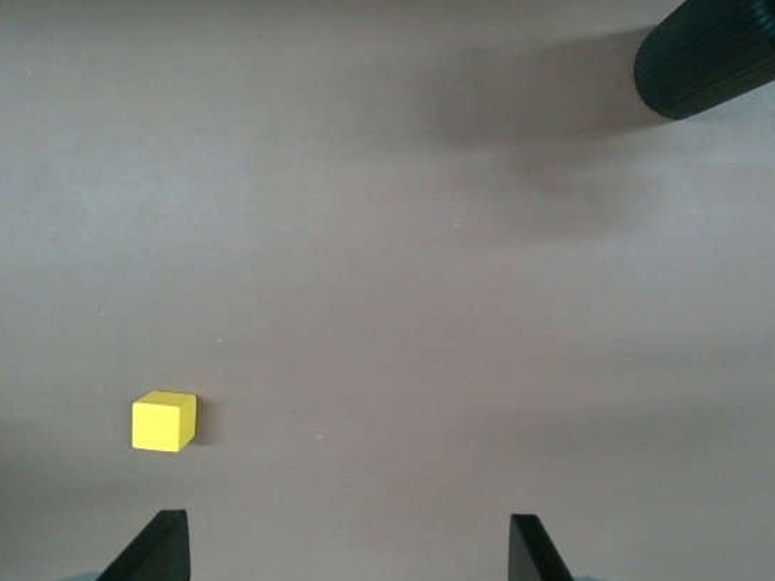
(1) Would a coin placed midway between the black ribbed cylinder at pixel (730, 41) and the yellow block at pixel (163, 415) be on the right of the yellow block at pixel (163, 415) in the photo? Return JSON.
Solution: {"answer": "yes"}
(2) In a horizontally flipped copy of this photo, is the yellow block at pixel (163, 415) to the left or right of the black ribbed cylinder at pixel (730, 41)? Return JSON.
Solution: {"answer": "right"}
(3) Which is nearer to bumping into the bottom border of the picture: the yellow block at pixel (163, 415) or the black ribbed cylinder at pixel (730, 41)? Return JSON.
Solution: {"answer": "the yellow block"}
